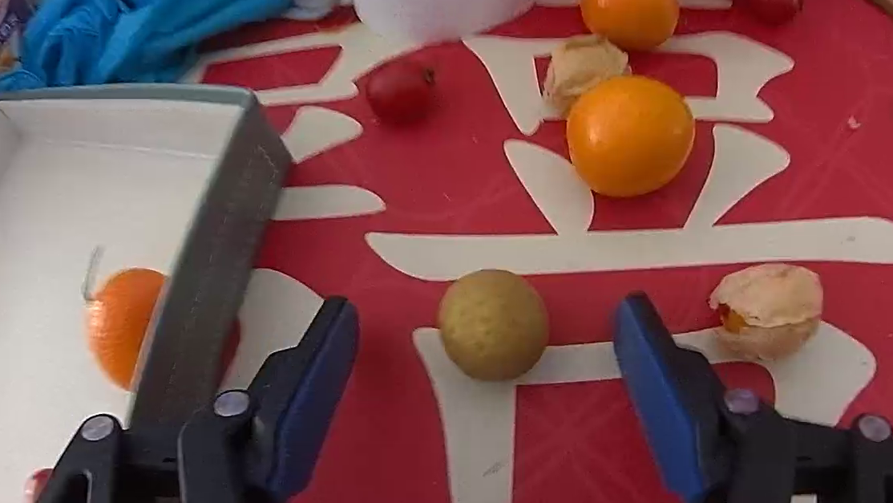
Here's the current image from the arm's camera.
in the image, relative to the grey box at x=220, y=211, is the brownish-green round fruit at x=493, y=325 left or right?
right
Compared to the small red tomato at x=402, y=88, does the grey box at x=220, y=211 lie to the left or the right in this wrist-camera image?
left
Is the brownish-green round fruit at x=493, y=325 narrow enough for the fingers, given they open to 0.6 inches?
no
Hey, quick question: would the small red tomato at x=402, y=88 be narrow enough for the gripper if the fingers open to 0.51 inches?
no
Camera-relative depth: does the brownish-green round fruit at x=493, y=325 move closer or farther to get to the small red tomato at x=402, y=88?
farther
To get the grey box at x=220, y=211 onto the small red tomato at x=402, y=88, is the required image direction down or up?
up
